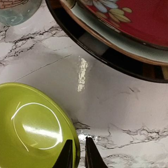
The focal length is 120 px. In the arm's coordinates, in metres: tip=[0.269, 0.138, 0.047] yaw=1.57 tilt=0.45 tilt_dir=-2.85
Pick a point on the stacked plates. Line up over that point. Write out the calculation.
Stacked plates: pixel (135, 42)
Spot straight below the gripper: (77, 144)
Error right in the picture ≈ 0.045 m
Error up in the picture ≈ 0.081 m
Picture right, in the arm's axes = (cos(yaw), sin(yaw)) = (cos(1.57), sin(1.57)) = (0.001, 1.000)
Picture up, in the arm's axes = (-sin(yaw), cos(yaw)) = (-1.000, 0.001)
Move = error right · picture right + error up · picture up = 0.045 · (0.001, 1.000) + 0.081 · (-1.000, 0.001) = (-0.081, 0.045) m
New position = tip + move = (0.269, 0.138) + (-0.081, 0.045) = (0.188, 0.183) m
Distance to move = √((-0.081)² + 0.045²) = 0.093 m
Lined up to begin with (within 0.02 m)? 0.093 ≥ 0.02, so no
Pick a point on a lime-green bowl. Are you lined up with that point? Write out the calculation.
Lime-green bowl: pixel (26, 129)
Spot straight below the gripper: (77, 144)
Error right in the picture ≈ -0.068 m
Error up in the picture ≈ -0.006 m, ignoring height (the point only appears above the landing spot because of the viewpoint)
Picture right, in the arm's axes = (cos(yaw), sin(yaw)) = (cos(1.57), sin(1.57)) = (0.001, 1.000)
Picture up, in the arm's axes = (-sin(yaw), cos(yaw)) = (-1.000, 0.001)
Move = error right · picture right + error up · picture up = -0.068 · (0.001, 1.000) + (-0.006) · (-1.000, 0.001) = (0.006, -0.068) m
New position = tip + move = (0.269, 0.138) + (0.006, -0.068) = (0.275, 0.070) m
Distance to move = √(0.006² + (-0.068)²) = 0.068 m
Lined up (within 0.02 m)? 0.068 ≥ 0.02, so no
